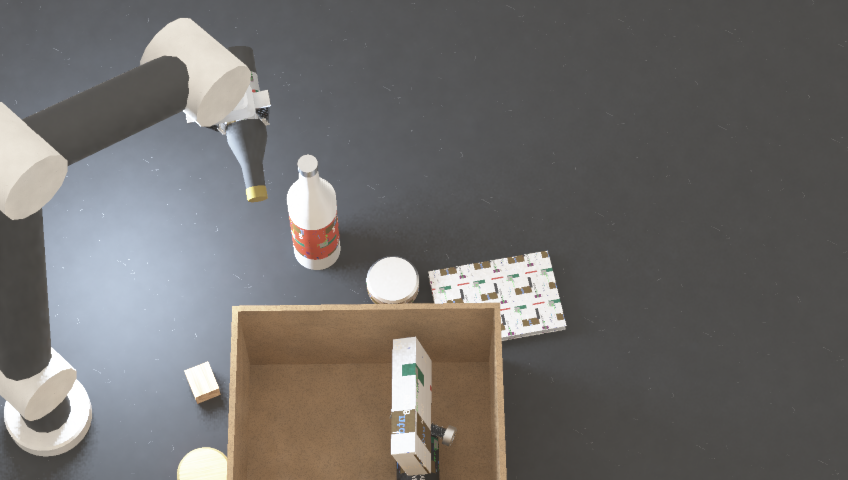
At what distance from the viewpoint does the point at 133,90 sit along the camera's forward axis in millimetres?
2336

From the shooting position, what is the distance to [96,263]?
2987 mm

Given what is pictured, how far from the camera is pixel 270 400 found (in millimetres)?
2882

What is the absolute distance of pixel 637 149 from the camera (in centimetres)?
308.2

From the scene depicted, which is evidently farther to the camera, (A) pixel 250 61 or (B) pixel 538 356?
(B) pixel 538 356

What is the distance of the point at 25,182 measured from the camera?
2209 millimetres

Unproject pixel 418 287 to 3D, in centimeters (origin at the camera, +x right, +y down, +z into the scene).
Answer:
(-0.9, 7.7, 294.8)

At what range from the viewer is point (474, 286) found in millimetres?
2955

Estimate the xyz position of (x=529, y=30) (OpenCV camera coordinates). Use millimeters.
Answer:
(184, -366, 3183)

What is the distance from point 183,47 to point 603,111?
3.117ft

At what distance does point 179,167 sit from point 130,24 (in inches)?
11.82

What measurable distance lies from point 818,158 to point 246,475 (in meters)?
1.098

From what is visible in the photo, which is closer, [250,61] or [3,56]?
[250,61]

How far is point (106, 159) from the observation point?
307.0 cm

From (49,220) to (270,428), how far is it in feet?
1.728

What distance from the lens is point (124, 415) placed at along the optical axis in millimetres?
2873

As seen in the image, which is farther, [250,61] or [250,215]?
[250,215]

